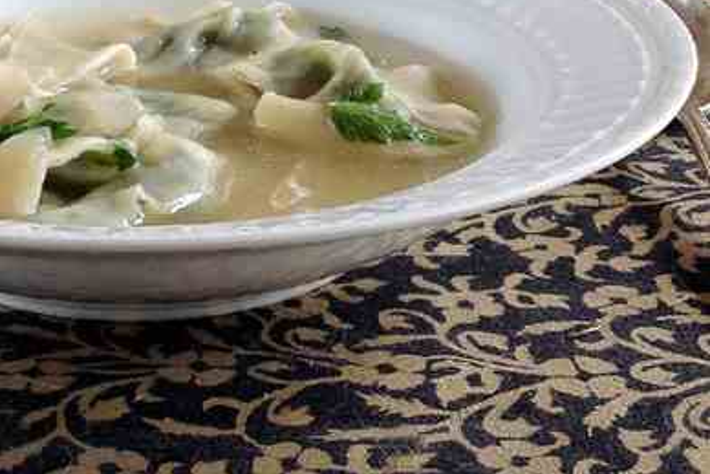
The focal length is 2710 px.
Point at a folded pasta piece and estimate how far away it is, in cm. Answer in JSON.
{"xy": [213, 39], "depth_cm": 65.2}
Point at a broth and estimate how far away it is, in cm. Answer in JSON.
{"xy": [253, 156], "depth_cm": 59.8}
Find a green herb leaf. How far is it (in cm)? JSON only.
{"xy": [10, 130], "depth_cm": 58.2}
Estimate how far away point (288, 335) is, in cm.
57.2
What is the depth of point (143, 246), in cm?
50.9
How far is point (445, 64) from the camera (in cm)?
66.3
